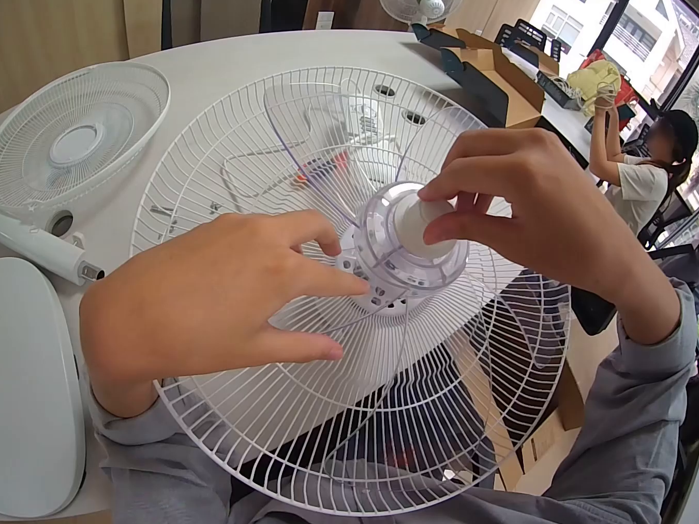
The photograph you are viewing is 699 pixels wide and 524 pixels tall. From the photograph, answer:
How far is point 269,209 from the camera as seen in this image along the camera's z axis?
0.949ft

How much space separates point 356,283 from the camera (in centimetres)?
20.5

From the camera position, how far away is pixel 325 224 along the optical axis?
7.48 inches

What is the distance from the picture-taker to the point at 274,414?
0.886ft

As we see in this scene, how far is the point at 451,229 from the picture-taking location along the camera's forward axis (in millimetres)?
193

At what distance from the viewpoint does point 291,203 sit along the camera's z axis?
29.3 cm

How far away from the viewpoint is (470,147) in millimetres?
170

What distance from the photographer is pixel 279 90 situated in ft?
1.20

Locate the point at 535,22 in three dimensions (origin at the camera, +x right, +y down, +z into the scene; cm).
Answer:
(622.7, -738.8, 670.2)

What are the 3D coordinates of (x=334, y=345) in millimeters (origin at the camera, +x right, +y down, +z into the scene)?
(-9, 51, 189)

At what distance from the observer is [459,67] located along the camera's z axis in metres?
0.69

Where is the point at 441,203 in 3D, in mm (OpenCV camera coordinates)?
(64, -39, 211)

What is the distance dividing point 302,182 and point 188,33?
1.52 meters

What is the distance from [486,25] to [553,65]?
1.31 meters
